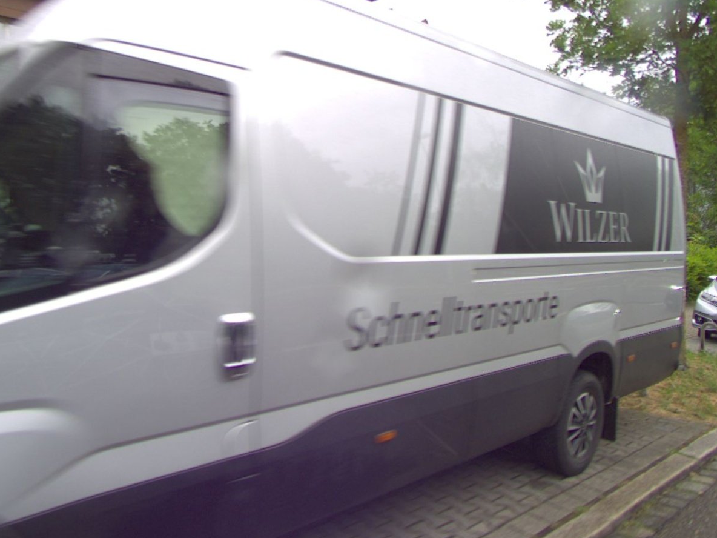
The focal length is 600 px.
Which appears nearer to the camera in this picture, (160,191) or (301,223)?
(160,191)

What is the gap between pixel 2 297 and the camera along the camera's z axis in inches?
59.9

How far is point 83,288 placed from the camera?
160cm

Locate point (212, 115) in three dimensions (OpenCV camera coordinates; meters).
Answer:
(-0.51, -0.52, 2.05)

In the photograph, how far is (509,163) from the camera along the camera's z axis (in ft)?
11.2

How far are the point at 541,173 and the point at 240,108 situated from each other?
85.3 inches

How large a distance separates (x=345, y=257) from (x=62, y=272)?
1144 millimetres

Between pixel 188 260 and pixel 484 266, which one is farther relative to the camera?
pixel 484 266

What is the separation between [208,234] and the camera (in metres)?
2.01

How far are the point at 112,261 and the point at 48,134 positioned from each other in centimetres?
40

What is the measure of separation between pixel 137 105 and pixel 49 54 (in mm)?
283

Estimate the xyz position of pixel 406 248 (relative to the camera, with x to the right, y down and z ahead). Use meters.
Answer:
(0.21, -0.09, 2.79)

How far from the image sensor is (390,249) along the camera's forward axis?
271 cm

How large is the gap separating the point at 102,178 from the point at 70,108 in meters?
0.21

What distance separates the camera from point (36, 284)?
1563 mm

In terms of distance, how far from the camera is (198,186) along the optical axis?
1971 mm

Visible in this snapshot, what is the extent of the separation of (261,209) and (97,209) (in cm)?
64

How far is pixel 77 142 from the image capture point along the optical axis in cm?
171

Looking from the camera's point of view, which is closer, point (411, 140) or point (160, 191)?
point (160, 191)

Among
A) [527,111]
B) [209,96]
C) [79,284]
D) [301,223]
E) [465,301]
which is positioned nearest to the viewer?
[79,284]

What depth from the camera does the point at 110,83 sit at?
5.93ft

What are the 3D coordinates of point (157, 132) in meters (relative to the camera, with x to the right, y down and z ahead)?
(-0.66, -0.43, 1.90)

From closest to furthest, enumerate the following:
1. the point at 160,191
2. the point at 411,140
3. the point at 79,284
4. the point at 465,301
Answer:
the point at 79,284 < the point at 160,191 < the point at 411,140 < the point at 465,301
